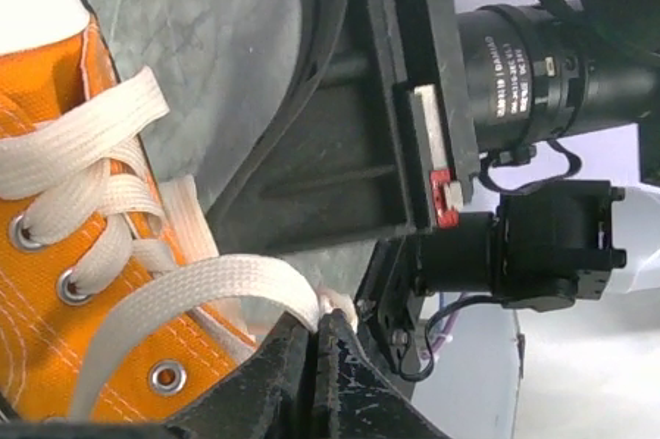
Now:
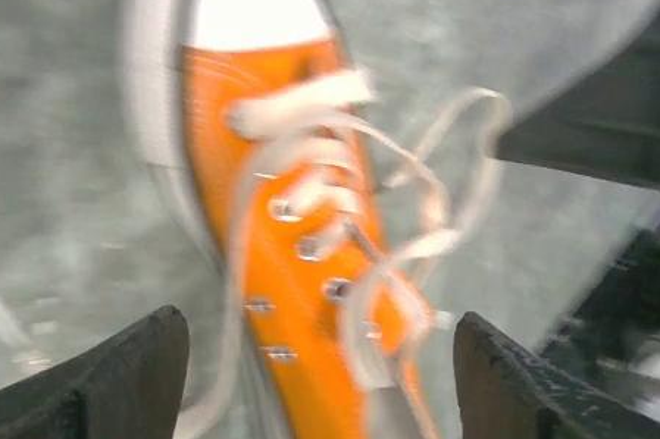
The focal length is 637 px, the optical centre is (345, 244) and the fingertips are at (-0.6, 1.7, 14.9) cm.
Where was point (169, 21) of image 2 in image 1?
out of view
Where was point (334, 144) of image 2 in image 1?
[129, 181]
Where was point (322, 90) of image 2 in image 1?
[106, 108]
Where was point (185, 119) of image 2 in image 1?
out of view
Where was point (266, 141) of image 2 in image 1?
[41, 198]
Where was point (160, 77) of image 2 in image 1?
out of view
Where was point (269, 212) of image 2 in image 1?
[59, 296]
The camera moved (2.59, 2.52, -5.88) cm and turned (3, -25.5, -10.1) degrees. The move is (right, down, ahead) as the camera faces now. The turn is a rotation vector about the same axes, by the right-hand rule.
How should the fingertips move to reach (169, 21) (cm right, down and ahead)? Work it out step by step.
Same point in image 1: out of view, so can't triangulate
Estimated depth ≈ 19.8 cm
Right of the camera = (x - centre x) * depth / focal length = (169 - 345) * 19.8 / 637 = -5.5 cm
Down from the camera = (y - centre y) * depth / focal length = (21 - 244) * 19.8 / 637 = -6.9 cm
Offset = (right, down, depth) - fingertips = (-5.5, -6.9, 19.8) - (-0.6, 1.7, 14.9) = (-4.9, -8.6, 4.9) cm
If I closed now, would that point be between the fingertips? no
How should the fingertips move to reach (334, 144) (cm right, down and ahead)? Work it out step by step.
Same point in image 1: (129, 181)
Lens distortion: small
Corrected for the turn = (129, 181) rotated by (-3, 25.5, 10.1) degrees = (430, 206)
Parallax in x = 430 - 334 = 96 px
Pixels from centre = 430 - 345 = 85 px
Depth = (focal length * move right - pixels from centre * move ahead) / parallax = (637 * 2.59 - 85 * (-5.88)) / 96 = (1649.83 - (-499.8)) / 96 = 2149.63 / 96 = 22.4 cm
Right of the camera = (x - centre x) * depth / focal length = (334 - 345) * 22.4 / 637 = -0.4 cm
Down from the camera = (y - centre y) * depth / focal length = (144 - 244) * 22.4 / 637 = -3.5 cm
Offset = (right, down, depth) - fingertips = (-0.4, -3.5, 22.4) - (-0.6, 1.7, 14.9) = (0.2, -5.2, 7.5) cm
If I closed now, would that point be between the fingertips? no
